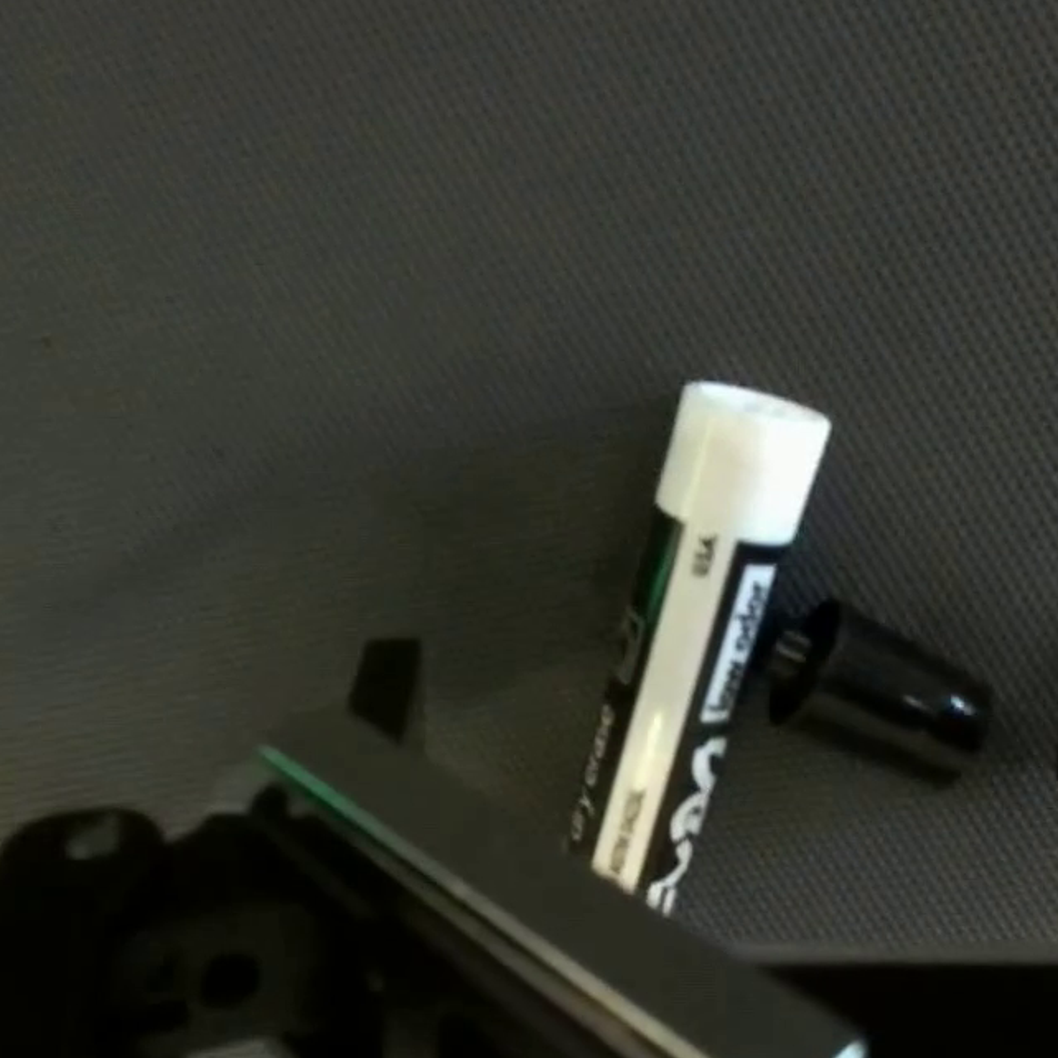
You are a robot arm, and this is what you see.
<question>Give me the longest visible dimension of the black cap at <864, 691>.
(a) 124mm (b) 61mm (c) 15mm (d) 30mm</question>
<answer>(d)</answer>
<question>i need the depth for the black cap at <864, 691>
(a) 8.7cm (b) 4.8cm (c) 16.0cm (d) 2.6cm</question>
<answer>(c)</answer>
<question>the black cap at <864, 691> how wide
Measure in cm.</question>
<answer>1.7cm</answer>
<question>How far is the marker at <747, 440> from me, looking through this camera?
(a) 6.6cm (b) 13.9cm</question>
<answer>(b)</answer>
